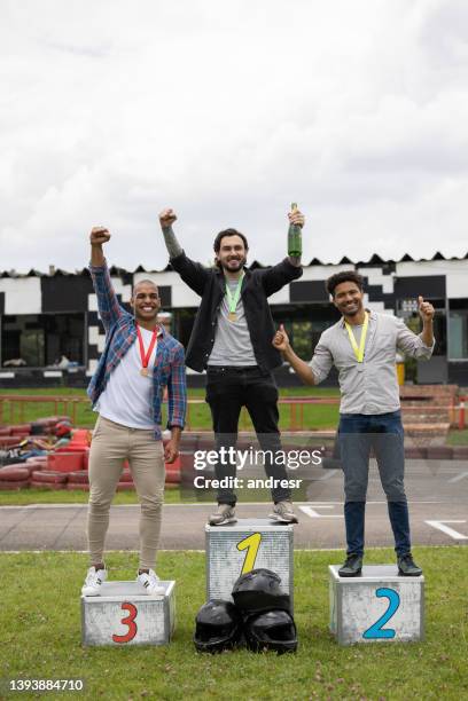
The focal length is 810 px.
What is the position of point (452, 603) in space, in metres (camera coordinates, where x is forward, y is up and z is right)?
(6.11, -1.90, 1.64)

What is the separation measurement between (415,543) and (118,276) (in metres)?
20.9

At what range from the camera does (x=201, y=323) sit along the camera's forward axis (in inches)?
211

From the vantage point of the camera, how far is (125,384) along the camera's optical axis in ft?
16.8

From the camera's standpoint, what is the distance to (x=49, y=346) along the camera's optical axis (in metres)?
29.5

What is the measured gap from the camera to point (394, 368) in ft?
17.2

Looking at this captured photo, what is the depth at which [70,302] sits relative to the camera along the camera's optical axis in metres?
28.5

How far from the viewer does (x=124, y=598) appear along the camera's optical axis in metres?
5.14

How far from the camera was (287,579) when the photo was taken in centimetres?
532

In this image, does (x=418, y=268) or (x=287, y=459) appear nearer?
(x=287, y=459)

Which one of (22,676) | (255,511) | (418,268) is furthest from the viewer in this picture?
(418,268)

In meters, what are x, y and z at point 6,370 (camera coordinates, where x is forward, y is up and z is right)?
(29.22, -0.72, -8.18)

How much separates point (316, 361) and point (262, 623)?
5.56ft

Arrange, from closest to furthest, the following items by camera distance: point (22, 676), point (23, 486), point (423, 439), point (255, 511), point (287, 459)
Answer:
point (22, 676), point (287, 459), point (255, 511), point (23, 486), point (423, 439)

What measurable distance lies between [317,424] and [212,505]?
24.4 feet

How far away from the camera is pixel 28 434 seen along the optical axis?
54.7 ft

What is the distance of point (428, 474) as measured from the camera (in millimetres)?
13719

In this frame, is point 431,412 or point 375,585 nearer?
point 375,585

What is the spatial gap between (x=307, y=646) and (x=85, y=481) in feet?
25.8

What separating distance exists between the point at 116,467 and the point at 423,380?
22.1 meters

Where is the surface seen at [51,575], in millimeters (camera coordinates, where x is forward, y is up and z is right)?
(7051, -1955, -1587)

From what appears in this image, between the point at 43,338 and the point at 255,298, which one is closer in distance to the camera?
the point at 255,298

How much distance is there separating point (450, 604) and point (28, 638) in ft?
10.0
